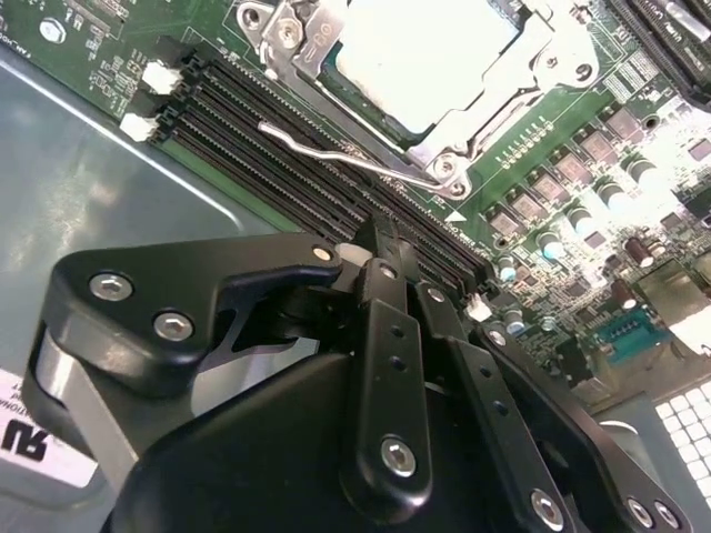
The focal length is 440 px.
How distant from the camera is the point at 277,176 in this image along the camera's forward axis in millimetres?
172

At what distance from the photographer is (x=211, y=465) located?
5.6 cm

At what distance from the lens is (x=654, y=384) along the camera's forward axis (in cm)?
18.4

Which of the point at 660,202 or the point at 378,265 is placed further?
the point at 660,202

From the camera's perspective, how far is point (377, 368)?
0.078 metres

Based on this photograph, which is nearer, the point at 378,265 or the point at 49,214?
the point at 378,265

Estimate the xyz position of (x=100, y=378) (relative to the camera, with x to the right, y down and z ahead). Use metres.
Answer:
(-0.038, 0.017, 0.066)

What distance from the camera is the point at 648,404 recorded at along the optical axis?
182 mm

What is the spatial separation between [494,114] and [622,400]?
13.8 centimetres

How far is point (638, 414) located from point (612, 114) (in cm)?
12.4

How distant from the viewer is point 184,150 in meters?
0.168

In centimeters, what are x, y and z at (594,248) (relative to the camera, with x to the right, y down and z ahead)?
(9.9, -0.7, 17.9)

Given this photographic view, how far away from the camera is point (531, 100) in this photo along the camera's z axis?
14.4 cm

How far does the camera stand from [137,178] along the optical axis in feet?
0.544

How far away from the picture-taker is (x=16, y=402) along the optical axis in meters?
0.093

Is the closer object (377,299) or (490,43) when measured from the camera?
(377,299)

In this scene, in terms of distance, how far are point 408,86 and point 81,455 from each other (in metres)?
0.134

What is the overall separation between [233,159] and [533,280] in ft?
0.444

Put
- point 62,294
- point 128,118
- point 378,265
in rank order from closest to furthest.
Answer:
point 62,294
point 378,265
point 128,118

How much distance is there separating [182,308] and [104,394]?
0.017 m

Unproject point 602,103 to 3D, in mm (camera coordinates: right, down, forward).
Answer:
(84, -54, 147)

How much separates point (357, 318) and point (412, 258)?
48mm

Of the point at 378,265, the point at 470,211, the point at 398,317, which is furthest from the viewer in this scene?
the point at 470,211
